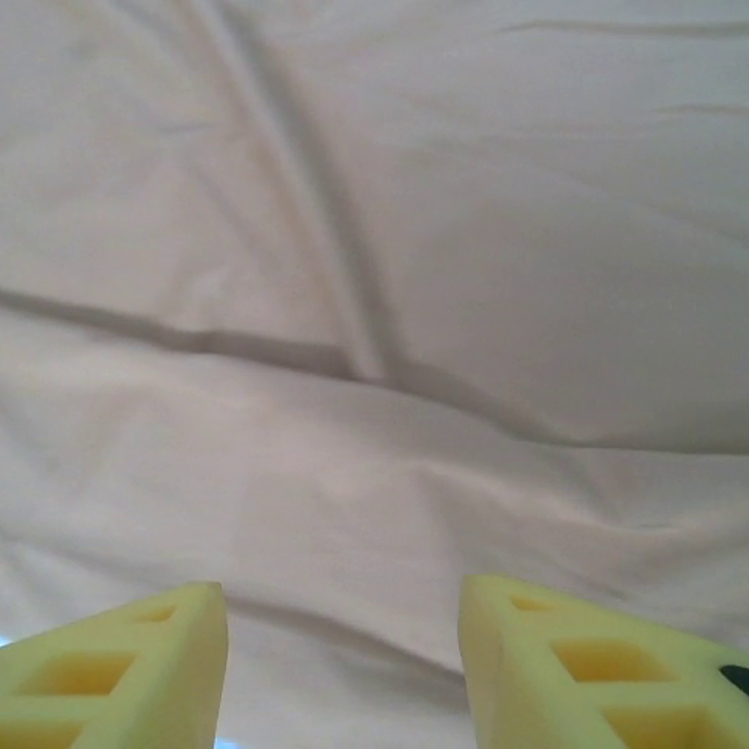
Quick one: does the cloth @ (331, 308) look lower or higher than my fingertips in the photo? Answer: higher
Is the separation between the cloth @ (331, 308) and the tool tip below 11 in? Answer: yes
